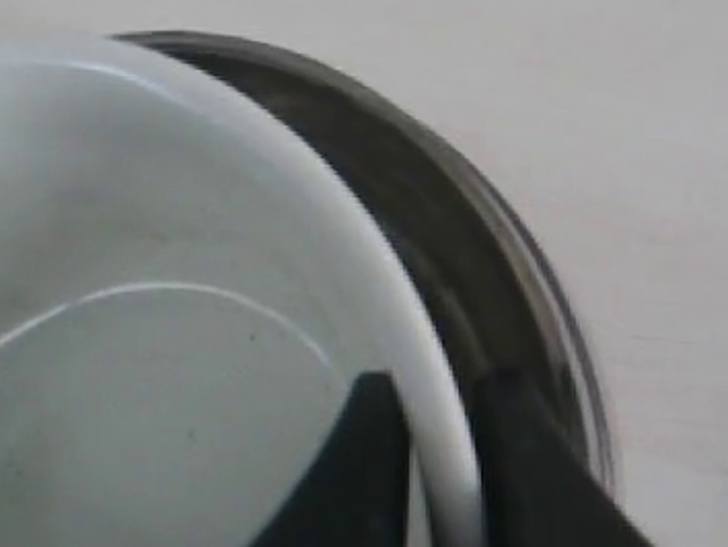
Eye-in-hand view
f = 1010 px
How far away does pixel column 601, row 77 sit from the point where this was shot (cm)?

About 21.7 cm

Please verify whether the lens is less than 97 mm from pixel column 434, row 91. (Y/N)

N

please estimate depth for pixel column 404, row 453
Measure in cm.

About 9.8 cm

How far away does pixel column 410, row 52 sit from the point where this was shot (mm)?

About 232 mm

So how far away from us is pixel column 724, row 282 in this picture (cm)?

About 20.3 cm

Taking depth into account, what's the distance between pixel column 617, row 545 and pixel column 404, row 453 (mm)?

About 24 mm

